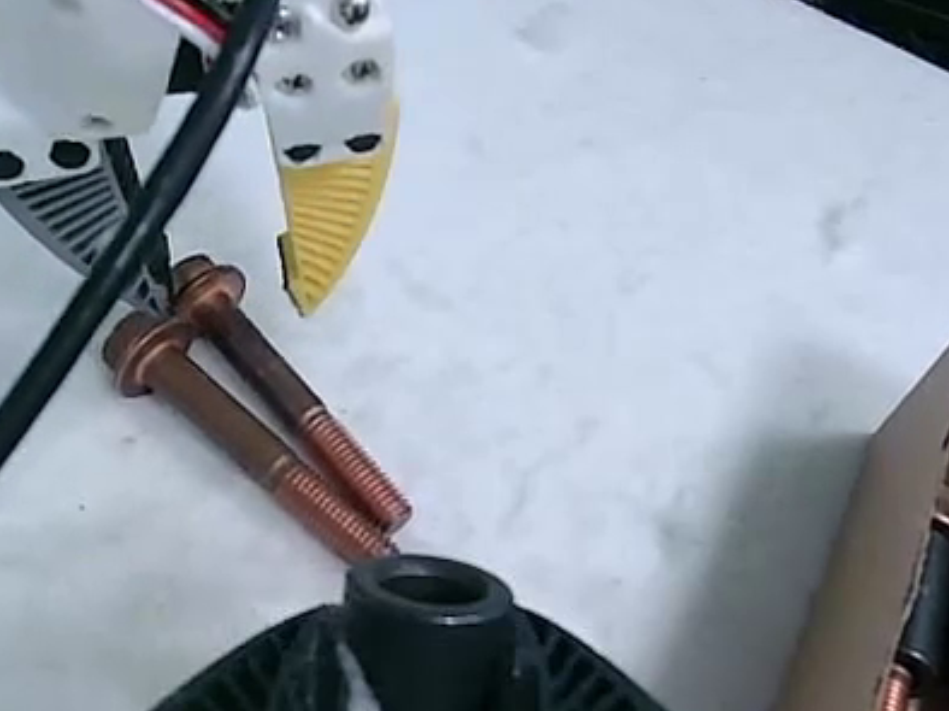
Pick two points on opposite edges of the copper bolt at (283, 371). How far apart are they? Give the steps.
Actual size ≈ 7.1 cm
Edges: (179, 263), (405, 497)
Apparent size = √((405 − 179)² + (497 − 263)²) = 325 px
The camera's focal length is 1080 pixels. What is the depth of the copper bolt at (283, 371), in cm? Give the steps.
Distance from the camera = focal length × actual size / apparent size = 1080 × 7.1 / 325 = 23.6 cm
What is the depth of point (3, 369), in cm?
22.6
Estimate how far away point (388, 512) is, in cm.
21.9
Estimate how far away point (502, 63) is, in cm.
33.8
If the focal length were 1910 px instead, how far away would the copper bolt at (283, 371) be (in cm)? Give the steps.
Distance from the camera = focal length × actual size / apparent size = 1910 × 7.1 / 325 = 41.7 cm
